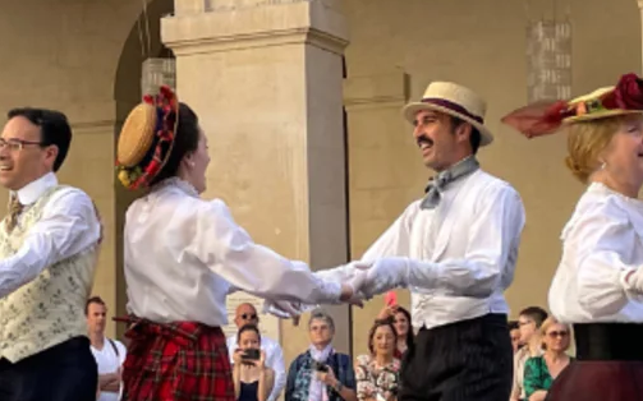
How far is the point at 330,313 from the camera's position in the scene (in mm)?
14196

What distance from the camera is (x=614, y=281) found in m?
4.94

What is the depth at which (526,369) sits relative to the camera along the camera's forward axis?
36.1 feet

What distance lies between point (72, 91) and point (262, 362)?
27.0 feet

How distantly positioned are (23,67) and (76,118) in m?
0.84

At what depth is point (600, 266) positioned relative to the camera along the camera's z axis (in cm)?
502

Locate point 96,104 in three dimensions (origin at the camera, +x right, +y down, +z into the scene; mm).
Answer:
(-2352, -1013, 19555)

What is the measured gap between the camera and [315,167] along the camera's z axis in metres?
14.2

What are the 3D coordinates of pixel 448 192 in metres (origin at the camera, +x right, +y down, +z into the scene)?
(0.43, -0.03, 6.50)

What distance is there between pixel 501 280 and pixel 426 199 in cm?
47

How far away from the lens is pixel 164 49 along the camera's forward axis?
19.6 metres

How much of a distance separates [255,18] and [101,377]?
148 inches

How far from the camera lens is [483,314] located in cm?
633

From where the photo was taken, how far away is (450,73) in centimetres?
1826

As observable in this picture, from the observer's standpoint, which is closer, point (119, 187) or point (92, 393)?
point (92, 393)

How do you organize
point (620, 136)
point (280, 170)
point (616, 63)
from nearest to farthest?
point (620, 136) → point (280, 170) → point (616, 63)

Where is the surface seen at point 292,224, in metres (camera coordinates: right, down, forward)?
(-0.22, 0.18, 14.12)

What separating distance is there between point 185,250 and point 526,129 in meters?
1.12

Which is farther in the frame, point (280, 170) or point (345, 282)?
point (280, 170)

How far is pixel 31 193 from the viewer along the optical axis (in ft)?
20.9

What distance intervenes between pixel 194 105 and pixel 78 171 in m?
5.19

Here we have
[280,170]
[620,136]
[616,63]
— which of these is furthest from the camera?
[616,63]

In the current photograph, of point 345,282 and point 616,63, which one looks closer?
point 345,282
